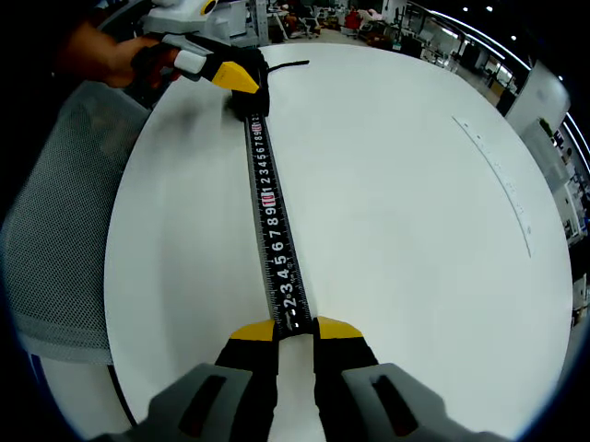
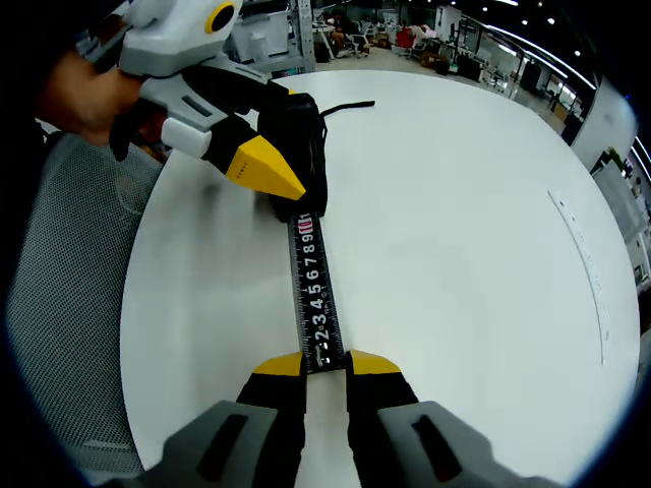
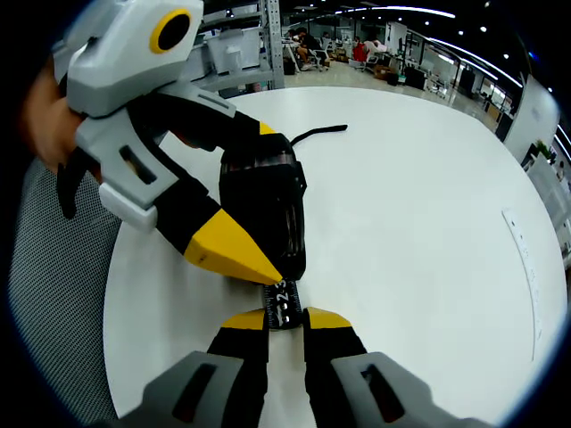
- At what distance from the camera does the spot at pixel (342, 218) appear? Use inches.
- ~6.5 inches
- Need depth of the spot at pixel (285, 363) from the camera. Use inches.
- ~4.0 inches
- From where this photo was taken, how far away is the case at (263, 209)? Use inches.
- ~3.5 inches
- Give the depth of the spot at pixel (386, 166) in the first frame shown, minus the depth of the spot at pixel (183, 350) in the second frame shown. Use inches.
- 2.1 inches
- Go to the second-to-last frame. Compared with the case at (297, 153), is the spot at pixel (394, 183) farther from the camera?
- yes
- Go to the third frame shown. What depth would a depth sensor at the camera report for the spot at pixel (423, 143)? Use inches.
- ~9.4 inches
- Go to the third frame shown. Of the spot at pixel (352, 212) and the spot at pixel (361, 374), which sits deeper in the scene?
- the spot at pixel (352, 212)
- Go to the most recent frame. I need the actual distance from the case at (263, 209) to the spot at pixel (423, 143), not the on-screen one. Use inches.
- ~12.2 inches
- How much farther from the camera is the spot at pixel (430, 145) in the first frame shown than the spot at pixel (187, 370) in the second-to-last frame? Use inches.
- 3.1 inches
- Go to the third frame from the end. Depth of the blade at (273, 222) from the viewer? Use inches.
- ~5.5 inches
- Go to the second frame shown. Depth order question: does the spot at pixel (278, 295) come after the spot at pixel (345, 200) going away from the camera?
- no
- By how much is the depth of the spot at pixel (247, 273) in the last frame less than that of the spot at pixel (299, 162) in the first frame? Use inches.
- 3.7 inches
